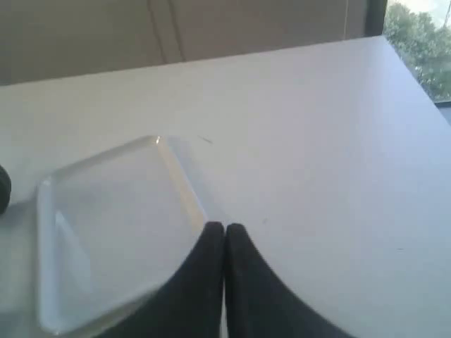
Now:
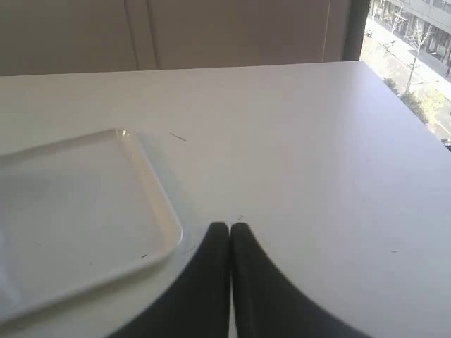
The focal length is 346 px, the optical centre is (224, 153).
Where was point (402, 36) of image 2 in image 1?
out of view
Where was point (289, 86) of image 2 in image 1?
[309, 70]
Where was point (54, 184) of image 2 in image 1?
[105, 195]
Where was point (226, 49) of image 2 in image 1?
[245, 33]
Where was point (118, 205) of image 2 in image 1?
[160, 213]
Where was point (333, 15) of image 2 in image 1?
out of view
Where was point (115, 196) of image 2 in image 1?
[157, 205]
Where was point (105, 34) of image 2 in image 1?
[129, 32]
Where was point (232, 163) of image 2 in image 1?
[256, 163]
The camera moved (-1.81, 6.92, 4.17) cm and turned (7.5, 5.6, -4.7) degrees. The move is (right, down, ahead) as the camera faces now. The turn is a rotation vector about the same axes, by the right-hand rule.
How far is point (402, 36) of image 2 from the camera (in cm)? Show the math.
In image 1: out of view, so can't triangulate
Depth ≈ 163.1 cm
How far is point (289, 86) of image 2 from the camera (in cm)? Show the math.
In image 1: (309, 70)
Lens distortion: small
Without the rotation = (309, 70) rotated by (-7.5, -5.6, 4.7) degrees = (277, 123)
Shift in y = 123 - 86 = 37 px
Pixels from centre = 123 - 153 = -30 px
Depth = (focal length · move down - pixels from centre · move ahead) / shift = (346 · 6.92 - (-30) · 4.17) / 37 = (2394.32 - (-125.1)) / 37 = 2519.42 / 37 = 68.1 cm
